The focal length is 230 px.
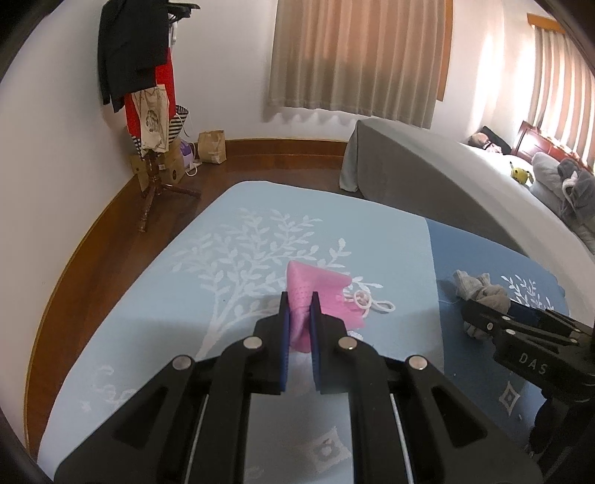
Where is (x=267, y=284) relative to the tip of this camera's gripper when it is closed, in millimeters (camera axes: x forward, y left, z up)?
(58, 27, 2)

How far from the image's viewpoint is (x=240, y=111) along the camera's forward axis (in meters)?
1.576

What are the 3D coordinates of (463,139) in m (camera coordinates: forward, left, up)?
(1.996, -1.951, 1.254)

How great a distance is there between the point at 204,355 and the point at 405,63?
224.6 cm

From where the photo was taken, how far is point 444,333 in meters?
0.156

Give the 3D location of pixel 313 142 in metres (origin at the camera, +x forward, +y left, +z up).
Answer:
(1.843, -0.118, 0.887)

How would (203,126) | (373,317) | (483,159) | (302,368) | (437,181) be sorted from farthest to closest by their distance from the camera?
(203,126) → (483,159) → (437,181) → (373,317) → (302,368)

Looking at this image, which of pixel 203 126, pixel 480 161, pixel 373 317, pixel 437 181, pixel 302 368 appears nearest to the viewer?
pixel 302 368

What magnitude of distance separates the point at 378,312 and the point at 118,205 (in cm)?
142.7

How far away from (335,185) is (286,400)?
1.564 m

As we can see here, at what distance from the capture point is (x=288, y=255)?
0.217 metres

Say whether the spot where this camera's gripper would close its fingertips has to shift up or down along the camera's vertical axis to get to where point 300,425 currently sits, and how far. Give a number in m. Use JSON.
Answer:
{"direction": "down", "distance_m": 0.073}

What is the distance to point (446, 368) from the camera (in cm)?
13.1

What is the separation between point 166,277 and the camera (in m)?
0.182

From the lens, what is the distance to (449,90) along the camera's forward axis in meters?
1.595

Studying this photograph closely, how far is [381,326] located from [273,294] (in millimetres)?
90

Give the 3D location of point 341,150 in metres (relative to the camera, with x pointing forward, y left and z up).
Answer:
(1.918, -0.370, 0.845)

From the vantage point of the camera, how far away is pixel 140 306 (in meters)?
0.154

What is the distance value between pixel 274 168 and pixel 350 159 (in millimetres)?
627

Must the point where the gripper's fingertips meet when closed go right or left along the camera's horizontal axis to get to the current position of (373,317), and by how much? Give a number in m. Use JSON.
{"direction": "right", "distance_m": 0.059}

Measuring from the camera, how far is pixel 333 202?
0.957ft

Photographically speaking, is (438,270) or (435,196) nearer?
(438,270)

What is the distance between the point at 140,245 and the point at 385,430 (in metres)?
1.224

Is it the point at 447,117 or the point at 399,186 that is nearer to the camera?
the point at 399,186

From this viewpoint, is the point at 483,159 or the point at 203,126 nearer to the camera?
the point at 483,159

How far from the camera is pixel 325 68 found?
1381 mm

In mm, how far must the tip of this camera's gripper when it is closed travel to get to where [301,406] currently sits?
66
